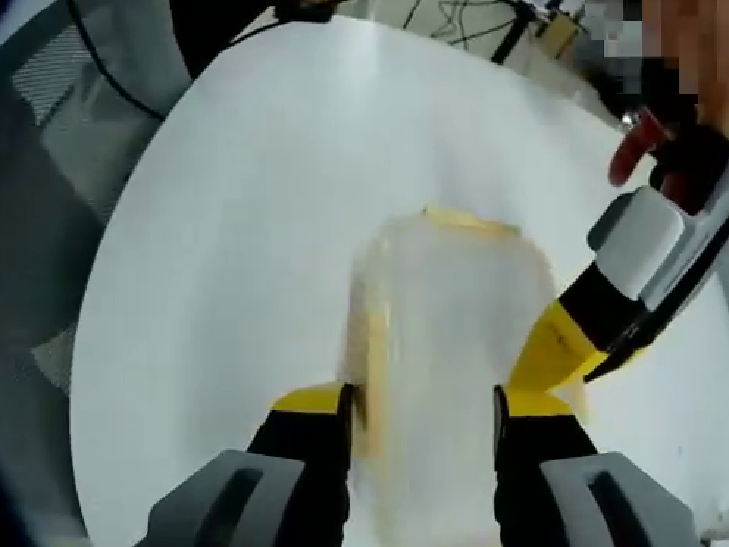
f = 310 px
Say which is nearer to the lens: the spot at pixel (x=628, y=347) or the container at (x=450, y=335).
spot at pixel (x=628, y=347)
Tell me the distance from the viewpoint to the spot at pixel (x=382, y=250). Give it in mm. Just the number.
226
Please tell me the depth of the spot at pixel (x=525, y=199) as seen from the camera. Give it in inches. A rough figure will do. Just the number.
12
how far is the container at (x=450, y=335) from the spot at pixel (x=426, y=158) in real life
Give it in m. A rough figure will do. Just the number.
0.17
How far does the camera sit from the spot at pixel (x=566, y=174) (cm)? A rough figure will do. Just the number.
34
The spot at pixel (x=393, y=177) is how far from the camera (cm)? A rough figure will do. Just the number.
26
